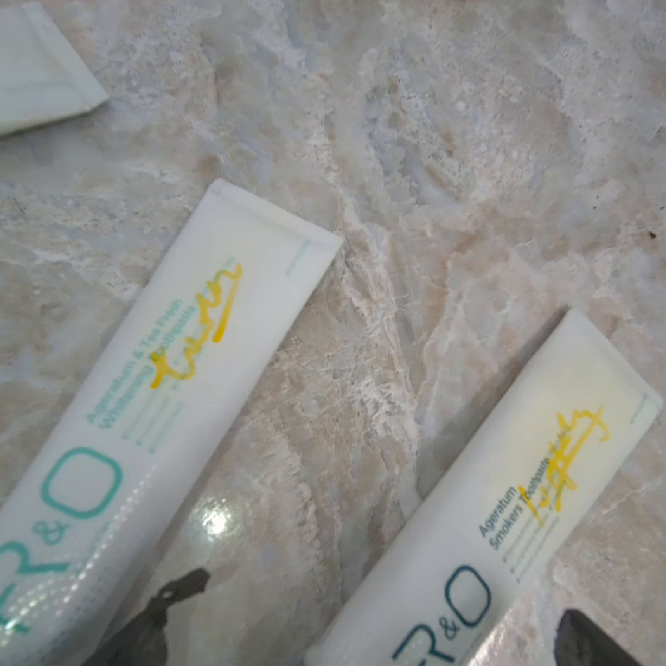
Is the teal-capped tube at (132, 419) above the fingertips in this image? Yes.
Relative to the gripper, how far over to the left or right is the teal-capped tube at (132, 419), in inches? Close to 2.2 inches to the left.
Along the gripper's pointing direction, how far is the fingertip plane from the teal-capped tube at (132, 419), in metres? Roughly 0.026 metres.
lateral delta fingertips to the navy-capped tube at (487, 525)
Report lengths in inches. Close to 1.3 inches to the right.
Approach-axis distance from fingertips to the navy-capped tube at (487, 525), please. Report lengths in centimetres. Looks like 2.7 centimetres.
